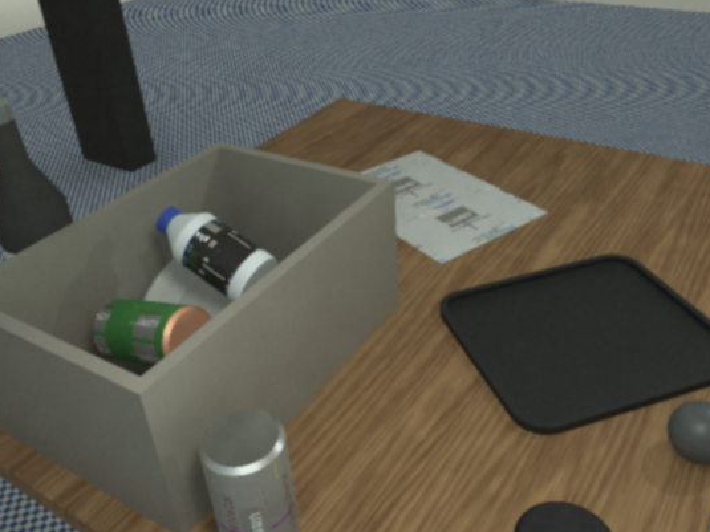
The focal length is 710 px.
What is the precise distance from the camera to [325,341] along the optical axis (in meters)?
0.74

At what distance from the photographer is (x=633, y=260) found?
905 mm

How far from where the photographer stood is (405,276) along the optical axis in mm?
926

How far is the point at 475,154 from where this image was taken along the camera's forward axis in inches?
48.03

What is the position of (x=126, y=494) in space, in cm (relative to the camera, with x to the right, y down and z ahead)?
(-20.3, 20.3, 63.8)

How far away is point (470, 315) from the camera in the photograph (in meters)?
0.85

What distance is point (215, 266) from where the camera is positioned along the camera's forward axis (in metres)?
0.71

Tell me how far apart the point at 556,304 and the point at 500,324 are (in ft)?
0.26

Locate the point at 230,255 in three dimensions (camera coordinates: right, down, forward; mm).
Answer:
(-124, -11, 705)

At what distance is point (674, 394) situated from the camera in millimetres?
715

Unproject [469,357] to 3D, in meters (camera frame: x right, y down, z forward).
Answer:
(0.127, 0.101, 0.785)

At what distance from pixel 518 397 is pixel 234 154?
449mm

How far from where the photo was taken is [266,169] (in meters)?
0.87

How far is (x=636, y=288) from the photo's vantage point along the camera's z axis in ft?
2.85

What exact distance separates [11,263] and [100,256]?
103mm

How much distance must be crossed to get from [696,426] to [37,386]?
1.893 ft
